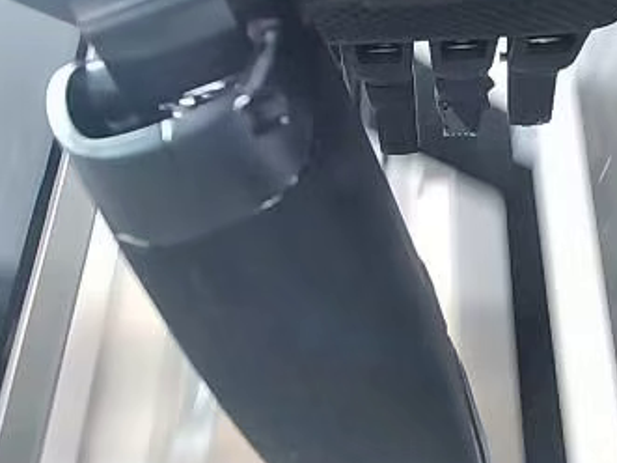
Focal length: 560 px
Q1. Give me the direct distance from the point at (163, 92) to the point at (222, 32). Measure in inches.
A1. 0.4 in or so.

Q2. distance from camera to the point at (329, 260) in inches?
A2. Its depth is about 2.8 in.

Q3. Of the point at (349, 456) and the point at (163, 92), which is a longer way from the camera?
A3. The point at (349, 456) is the farther one.

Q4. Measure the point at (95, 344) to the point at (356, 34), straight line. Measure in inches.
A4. Straight line: 12.2 in.

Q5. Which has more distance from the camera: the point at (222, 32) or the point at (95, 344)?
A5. That would be the point at (95, 344).

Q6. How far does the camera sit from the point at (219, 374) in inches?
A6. 3.1 in, roughly.

